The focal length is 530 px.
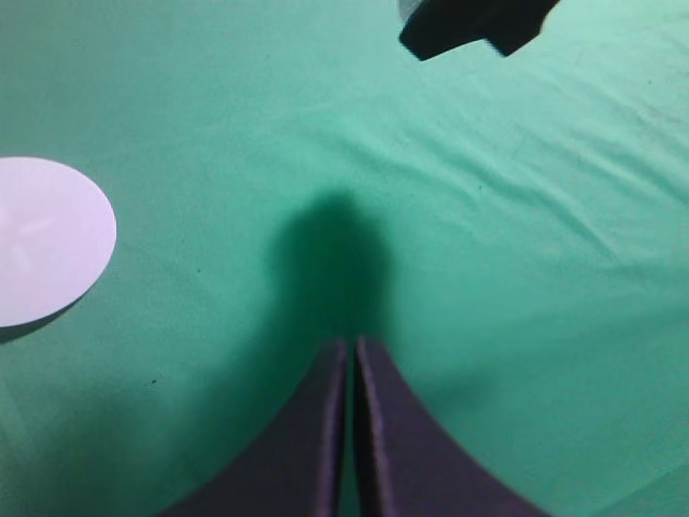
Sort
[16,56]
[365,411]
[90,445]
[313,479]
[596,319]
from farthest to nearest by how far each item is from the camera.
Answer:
[16,56] > [596,319] > [90,445] > [365,411] > [313,479]

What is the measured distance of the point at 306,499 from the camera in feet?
0.204

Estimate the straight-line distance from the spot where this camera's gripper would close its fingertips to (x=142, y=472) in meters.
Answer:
0.214

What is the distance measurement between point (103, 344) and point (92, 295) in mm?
33

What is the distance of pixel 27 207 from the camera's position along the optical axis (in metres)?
0.341

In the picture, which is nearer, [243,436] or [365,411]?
[365,411]

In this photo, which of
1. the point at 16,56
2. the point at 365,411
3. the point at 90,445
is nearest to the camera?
the point at 365,411

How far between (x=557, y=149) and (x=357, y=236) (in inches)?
7.08

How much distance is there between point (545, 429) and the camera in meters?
0.312

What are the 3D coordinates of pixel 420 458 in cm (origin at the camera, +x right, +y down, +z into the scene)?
(1.0, 3.0, 7.3)

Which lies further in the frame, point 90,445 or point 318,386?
point 90,445

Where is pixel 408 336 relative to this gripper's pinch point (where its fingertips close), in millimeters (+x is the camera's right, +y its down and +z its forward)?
(38, 28, 211)

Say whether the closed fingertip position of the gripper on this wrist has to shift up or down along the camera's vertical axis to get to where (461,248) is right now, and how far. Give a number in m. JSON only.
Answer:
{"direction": "up", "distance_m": 0.026}

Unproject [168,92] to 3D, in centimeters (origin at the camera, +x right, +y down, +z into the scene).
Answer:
(-13.5, -11.4, 40.9)

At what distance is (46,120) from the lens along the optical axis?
0.385 metres

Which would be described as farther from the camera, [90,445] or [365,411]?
[90,445]

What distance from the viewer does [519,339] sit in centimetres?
33.7

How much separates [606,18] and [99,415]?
0.530 meters

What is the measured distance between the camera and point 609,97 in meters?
0.451

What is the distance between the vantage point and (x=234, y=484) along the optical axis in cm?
6.6

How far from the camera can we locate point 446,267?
35.7 cm

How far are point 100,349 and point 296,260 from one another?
127 millimetres

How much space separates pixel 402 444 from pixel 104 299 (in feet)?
0.956

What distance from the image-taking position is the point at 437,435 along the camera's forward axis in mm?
80

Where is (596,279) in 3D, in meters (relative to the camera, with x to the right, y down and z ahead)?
(0.172, 0.027, 0.364)

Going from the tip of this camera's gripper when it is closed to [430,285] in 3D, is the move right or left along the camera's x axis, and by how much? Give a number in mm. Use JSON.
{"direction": "right", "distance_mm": 54}

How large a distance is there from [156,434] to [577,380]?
0.249 m
